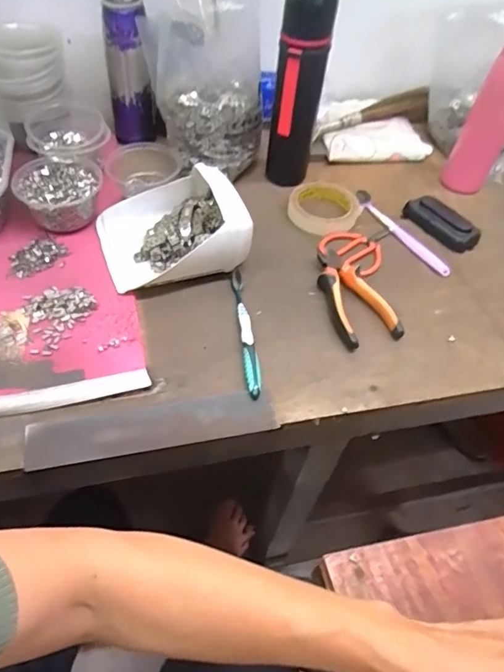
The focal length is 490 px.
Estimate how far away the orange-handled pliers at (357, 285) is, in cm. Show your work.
Opposite edges: (324, 243), (356, 349)
Real size across the line of sight: about 13.5 cm
Size in pixels = sqrt((356 - 324)^2 + (349 - 243)^2) = 111 px
Distance = focal length * real size / size in pixels = 490 * 13.5 / 111 = 59.6 cm
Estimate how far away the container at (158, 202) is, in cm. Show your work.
Opposite edges: (108, 272), (244, 204)
Real size across the line of sight: about 19.4 cm
Size in pixels = sqrt((244 - 108)^2 + (272 - 204)^2) = 152 px
Distance = focal length * real size / size in pixels = 490 * 19.4 / 152 = 62.5 cm
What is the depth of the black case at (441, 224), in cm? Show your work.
Opposite edges: (408, 200), (475, 245)
Real size across the line of sight: about 11.4 cm
Size in pixels = sqrt((475 - 408)^2 + (245 - 200)^2) = 81 px
Distance = focal length * real size / size in pixels = 490 * 11.4 / 81 = 69.0 cm
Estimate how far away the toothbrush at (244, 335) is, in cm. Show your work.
Opposite edges: (238, 268), (256, 400)
Real size across the line of sight: about 15.3 cm
Size in pixels = sqrt((256 - 238)^2 + (400 - 268)^2) = 133 px
Distance = focal length * real size / size in pixels = 490 * 15.3 / 133 = 56.4 cm
